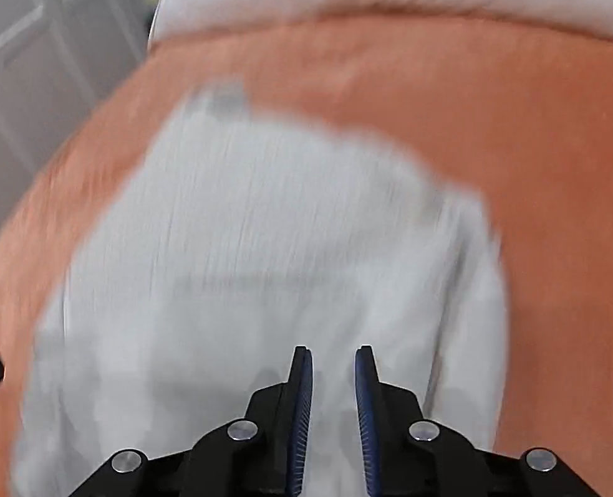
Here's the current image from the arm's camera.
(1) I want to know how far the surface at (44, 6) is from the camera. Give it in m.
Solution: 1.005
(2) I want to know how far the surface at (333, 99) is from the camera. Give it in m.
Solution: 0.471
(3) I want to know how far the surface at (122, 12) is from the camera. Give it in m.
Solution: 1.411
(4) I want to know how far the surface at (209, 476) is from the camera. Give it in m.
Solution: 0.063
